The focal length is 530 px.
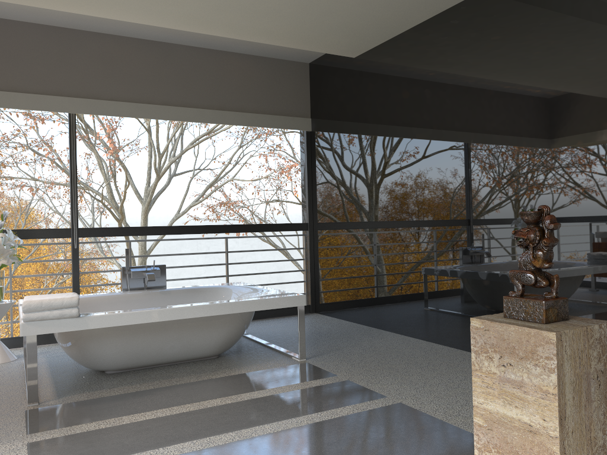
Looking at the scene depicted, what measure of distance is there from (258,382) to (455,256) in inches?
74.6

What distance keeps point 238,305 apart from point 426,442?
1751 mm

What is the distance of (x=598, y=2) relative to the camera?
3203mm

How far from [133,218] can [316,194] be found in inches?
97.4

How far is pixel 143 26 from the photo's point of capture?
16.6ft

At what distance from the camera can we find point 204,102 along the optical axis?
567cm

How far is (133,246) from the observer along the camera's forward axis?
22.3 feet

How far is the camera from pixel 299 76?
6245 mm

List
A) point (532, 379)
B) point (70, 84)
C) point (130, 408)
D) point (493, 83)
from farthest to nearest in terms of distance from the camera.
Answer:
1. point (70, 84)
2. point (493, 83)
3. point (130, 408)
4. point (532, 379)

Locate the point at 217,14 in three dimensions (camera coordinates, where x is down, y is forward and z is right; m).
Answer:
(-1.70, 4.29, -0.70)

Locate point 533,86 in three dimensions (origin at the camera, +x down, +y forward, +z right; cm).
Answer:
(-93, 361, 158)

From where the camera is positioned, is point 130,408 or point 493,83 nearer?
point 130,408

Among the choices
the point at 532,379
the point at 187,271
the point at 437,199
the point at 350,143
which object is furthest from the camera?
the point at 187,271

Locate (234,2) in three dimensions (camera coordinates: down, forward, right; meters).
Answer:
(-1.70, 4.06, -0.53)

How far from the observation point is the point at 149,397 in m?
3.24

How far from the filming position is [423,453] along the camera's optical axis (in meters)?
2.34

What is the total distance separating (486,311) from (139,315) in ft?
8.32

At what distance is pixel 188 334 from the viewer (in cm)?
388

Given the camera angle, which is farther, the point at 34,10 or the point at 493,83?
the point at 34,10

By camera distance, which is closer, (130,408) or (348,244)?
(130,408)

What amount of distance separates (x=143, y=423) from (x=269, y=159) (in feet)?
19.2

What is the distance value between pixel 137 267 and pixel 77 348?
126 cm

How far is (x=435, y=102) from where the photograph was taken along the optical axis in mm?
4450
